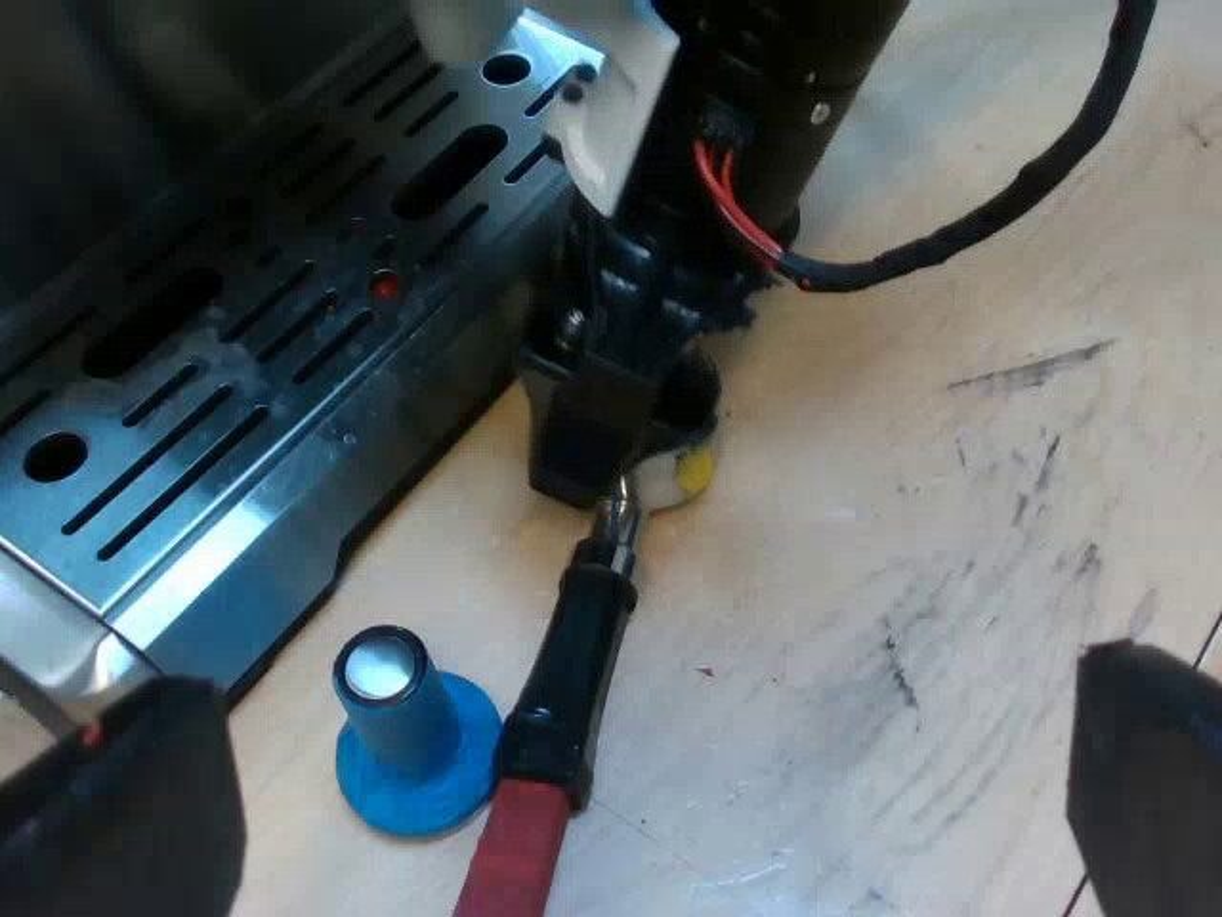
Someone sees this photo directly on a screen. Which half, right or left, should they look at to find the blue tamper at pixel (417, 736)?
left
Suppose you stand behind the camera facing the same way. Which shoulder, left or right, is the blue tamper at pixel (417, 736) closer to?
left
